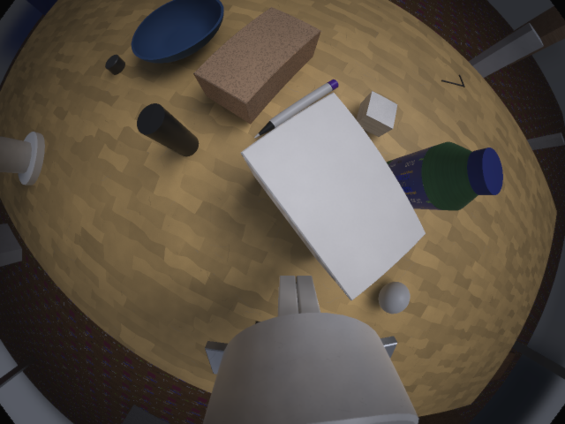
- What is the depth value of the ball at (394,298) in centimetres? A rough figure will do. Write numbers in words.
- eighteen centimetres
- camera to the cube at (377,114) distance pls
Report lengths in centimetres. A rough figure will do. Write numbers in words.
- seventeen centimetres
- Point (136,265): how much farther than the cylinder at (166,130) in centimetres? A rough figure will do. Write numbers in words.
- seven centimetres
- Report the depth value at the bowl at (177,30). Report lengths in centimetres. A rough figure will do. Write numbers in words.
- eighteen centimetres
